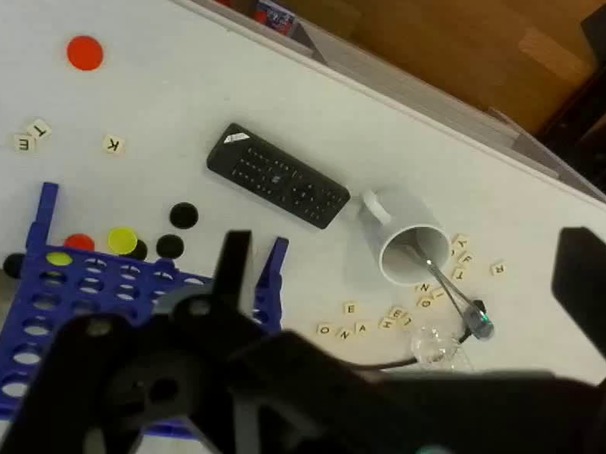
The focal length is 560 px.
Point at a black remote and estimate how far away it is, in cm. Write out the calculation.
Pixel: (248, 160)
Opposite edges: (217, 143), (338, 211)
Size in the image = √((338 - 217)² + (211 - 143)²) = 139 px
True size ≈ 16.0 cm
Distance from the camera = focal length × true size / size in the image = 560 × 16.0 / 139 = 64.5 cm
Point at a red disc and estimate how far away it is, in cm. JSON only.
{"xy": [84, 45], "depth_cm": 53.5}
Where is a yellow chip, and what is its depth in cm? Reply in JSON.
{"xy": [121, 240], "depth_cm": 64.0}
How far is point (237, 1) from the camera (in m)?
0.93
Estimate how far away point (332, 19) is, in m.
1.20
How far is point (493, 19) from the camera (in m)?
1.25
